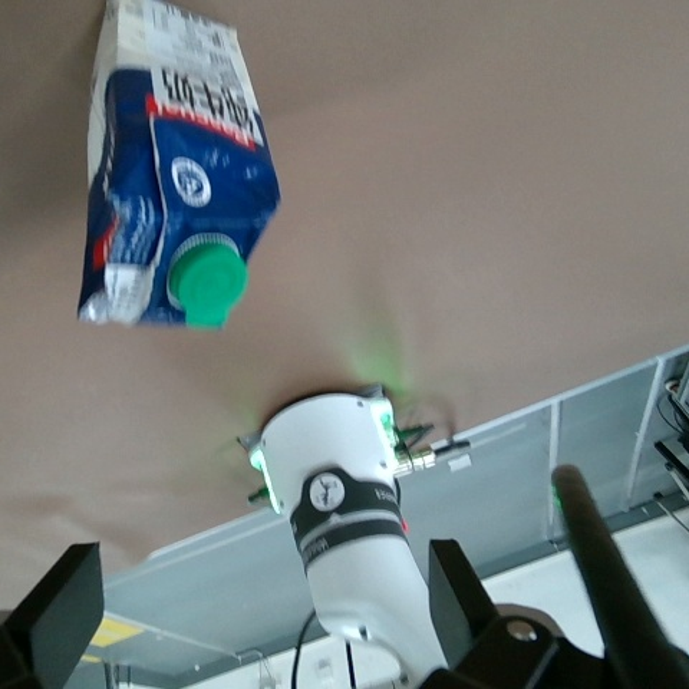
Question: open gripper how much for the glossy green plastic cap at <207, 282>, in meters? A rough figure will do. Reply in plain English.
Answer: In reality, the glossy green plastic cap at <207, 282> is 0.03 meters wide.

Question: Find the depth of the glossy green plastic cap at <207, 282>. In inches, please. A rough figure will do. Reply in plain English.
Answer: In this image, the depth of the glossy green plastic cap at <207, 282> is roughly 9 inches.

